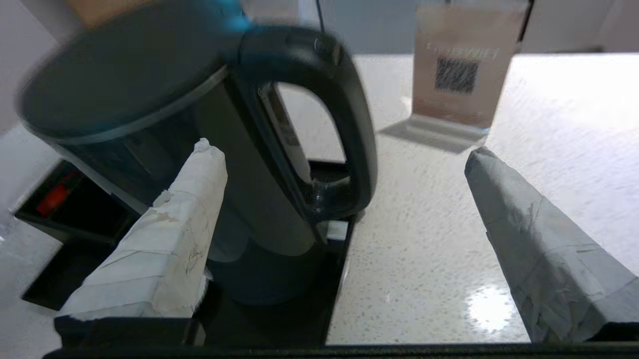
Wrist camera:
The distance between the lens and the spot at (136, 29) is 7.7 inches.
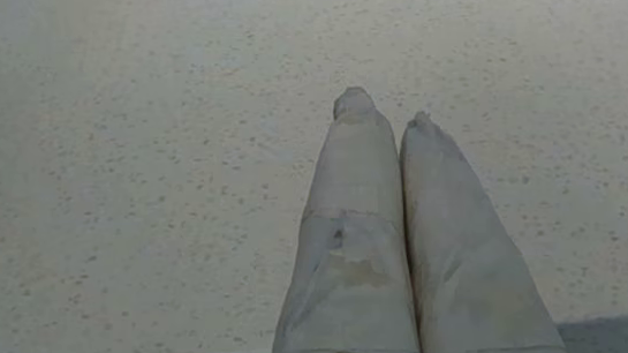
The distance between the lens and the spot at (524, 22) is 18.5 inches.
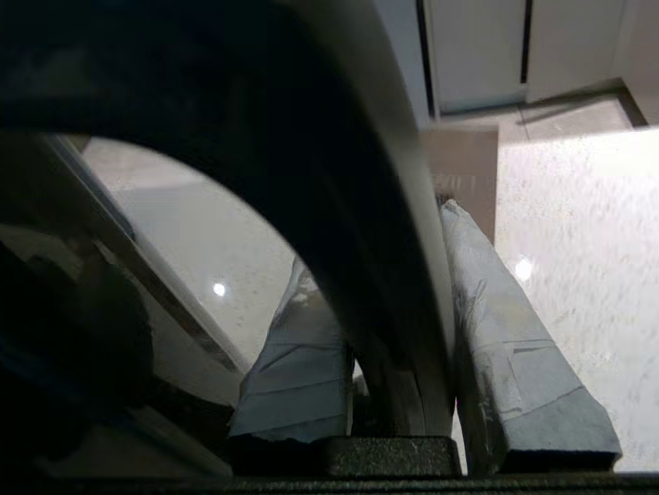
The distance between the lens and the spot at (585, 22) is 56.6 inches.
